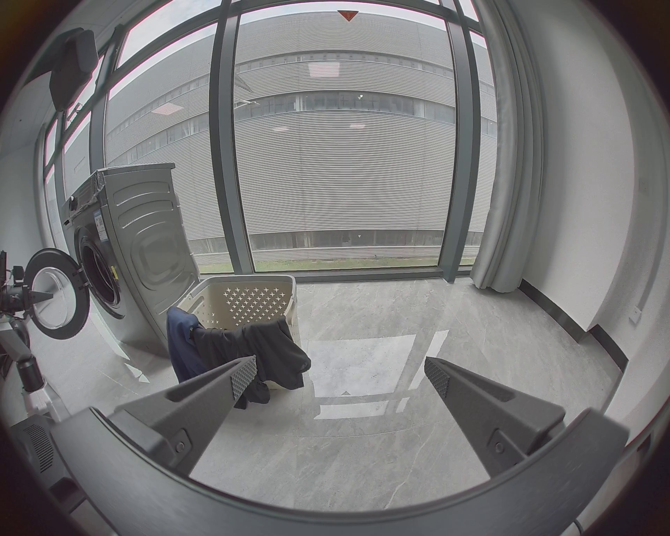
Question: How far would I have to move to get from the surface at (392, 246) to the surface at (196, 135) in a straight line? [centimeters]
Answer: 155.0

Question: How far would I have to move to get from the surface at (345, 341) to the surface at (269, 410) in a straight line? [centimeters]
Answer: 43.4

Question: How far would I have to move to get from the surface at (485, 160) to the surface at (193, 185) in a straight line? [centimeters]
Answer: 200.4

Question: Guess how far the surface at (485, 160) is from the lens. [centimeters]
Answer: 89.5

